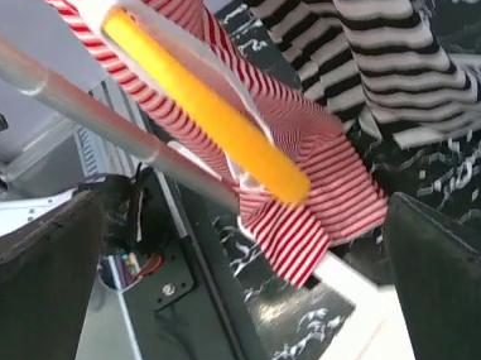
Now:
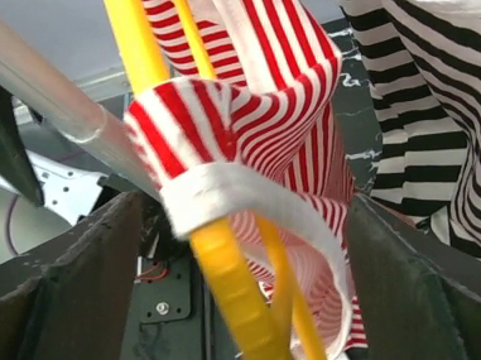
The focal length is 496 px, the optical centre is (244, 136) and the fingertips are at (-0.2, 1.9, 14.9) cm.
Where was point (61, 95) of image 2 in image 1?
[5, 53]
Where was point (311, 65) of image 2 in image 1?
out of view
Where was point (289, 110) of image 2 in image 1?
out of view
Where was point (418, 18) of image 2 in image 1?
out of view
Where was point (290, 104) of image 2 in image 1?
out of view
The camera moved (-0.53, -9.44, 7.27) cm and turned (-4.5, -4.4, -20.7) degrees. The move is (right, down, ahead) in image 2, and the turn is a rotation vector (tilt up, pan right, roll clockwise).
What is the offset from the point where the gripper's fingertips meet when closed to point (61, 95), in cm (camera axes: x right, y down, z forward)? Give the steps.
In image 1: (5, 53)
Lens distortion: small
Without the rotation = (5, 53) rotated by (4.5, 4.4, 20.7) degrees = (96, -56)
Parallax in y = -56 - 95 = -151 px
Pixels from centre = -56 - 136 = -192 px
Depth = (focal length * move down - pixels from centre * move ahead) / parallax = (496 * (-9.44) - (-192) * 7.27) / (-151) = (-4682.24 - (-1395.84)) / (-151) = -3286.4 / (-151) = 21.8 cm
Right of the camera = (x - centre x) * depth / focal length = (61 - 244) * 21.8 / 496 = -8.0 cm
Down from the camera = (y - centre y) * depth / focal length = (95 - 136) * 21.8 / 496 = -1.8 cm
Offset = (right, down, depth) - fingertips = (-8.0, -1.8, 21.8) - (-0.2, 1.9, 14.9) = (-7.8, -3.7, 6.9) cm
Between the fingers? no
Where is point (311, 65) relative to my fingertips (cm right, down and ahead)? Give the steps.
In image 1: out of view, so can't triangulate
Depth by eye: about 22.2 cm
Right of the camera = (x - centre x) * depth / focal length = (311 - 244) * 22.2 / 496 = 3.0 cm
Down from the camera = (y - centre y) * depth / focal length = (65 - 136) * 22.2 / 496 = -3.2 cm
Offset = (right, down, depth) - fingertips = (3.0, -3.2, 22.2) - (-0.2, 1.9, 14.9) = (3.2, -5.1, 7.3) cm
Between the fingers? no
